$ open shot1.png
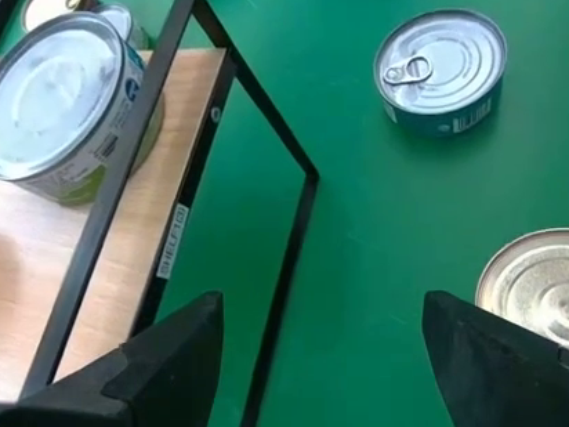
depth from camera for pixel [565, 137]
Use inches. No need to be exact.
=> 11
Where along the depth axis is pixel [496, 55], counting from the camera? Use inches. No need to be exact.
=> 11
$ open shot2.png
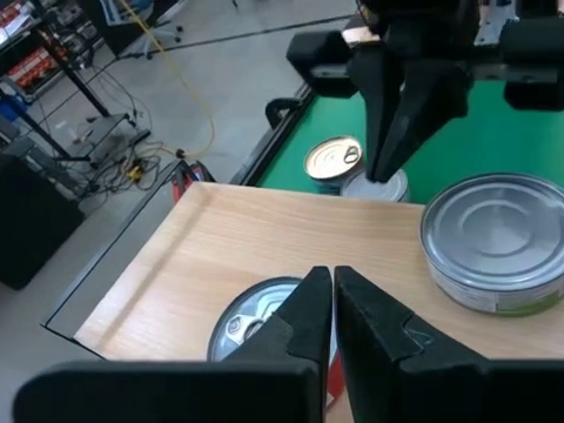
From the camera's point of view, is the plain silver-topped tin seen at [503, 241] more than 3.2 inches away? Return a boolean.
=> true
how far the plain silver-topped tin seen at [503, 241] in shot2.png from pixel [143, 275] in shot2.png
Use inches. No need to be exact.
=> 12
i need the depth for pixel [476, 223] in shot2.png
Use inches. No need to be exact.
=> 9
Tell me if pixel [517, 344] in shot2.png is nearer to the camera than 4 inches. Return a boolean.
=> false
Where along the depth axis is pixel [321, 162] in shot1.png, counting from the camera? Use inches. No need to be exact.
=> 14
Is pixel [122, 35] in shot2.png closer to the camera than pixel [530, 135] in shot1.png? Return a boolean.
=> false
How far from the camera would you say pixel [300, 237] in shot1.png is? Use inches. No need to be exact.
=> 13
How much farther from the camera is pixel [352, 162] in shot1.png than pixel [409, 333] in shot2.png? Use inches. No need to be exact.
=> 11
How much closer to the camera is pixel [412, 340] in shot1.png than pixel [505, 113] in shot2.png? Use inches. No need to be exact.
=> 9
